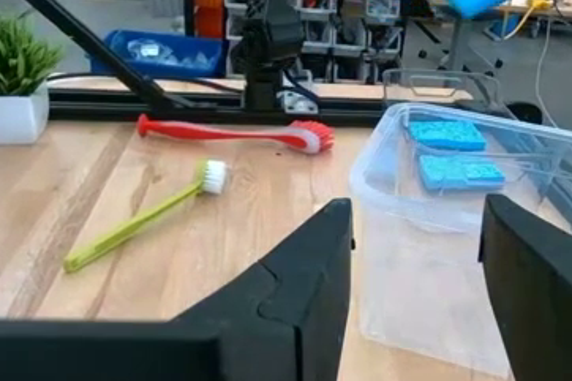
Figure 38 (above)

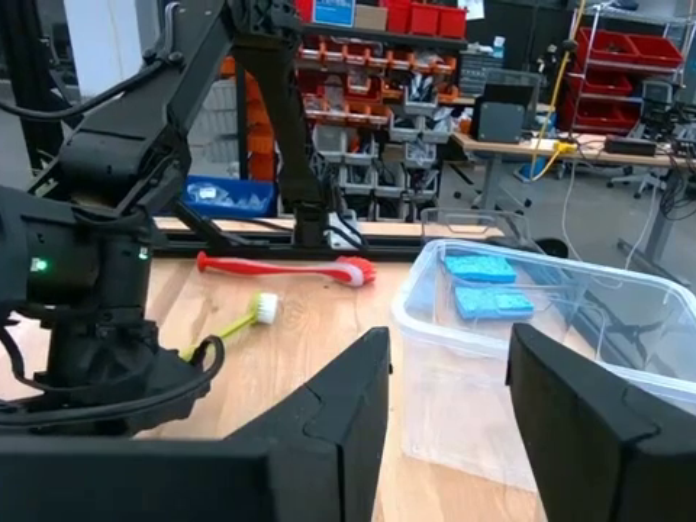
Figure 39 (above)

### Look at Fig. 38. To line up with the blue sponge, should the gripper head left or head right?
right

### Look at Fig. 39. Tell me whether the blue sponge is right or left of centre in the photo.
right

